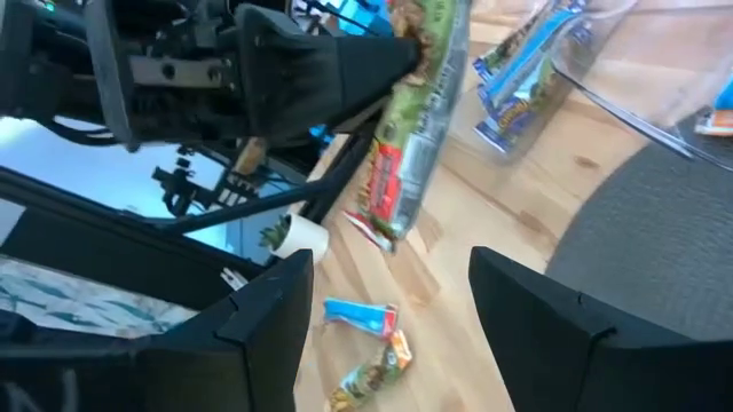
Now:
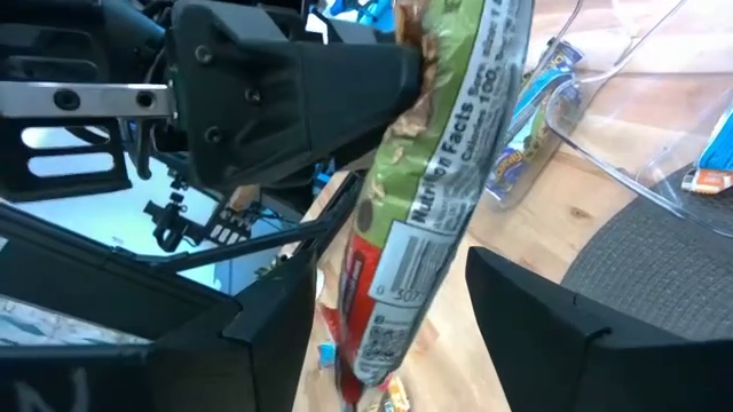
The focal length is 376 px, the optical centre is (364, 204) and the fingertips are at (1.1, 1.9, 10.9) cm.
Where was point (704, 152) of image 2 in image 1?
[722, 92]
